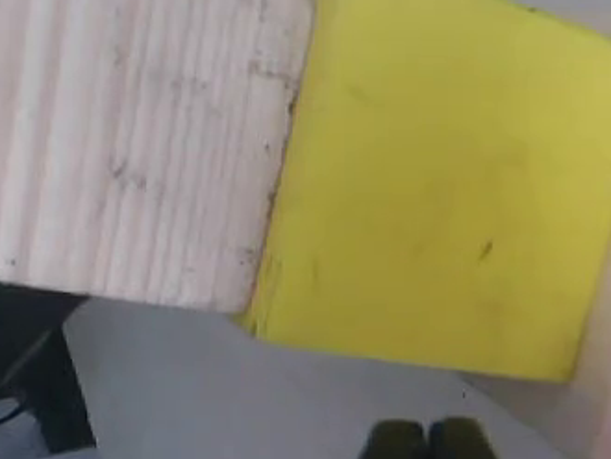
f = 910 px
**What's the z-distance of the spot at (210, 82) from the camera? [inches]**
5.1in.

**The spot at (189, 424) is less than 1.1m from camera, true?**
Yes.

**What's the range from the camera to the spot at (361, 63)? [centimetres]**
12.9cm.

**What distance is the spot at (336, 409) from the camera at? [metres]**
0.417m.

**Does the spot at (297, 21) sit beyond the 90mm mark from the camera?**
Yes.

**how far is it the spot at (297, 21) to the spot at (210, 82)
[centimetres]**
1.5cm.

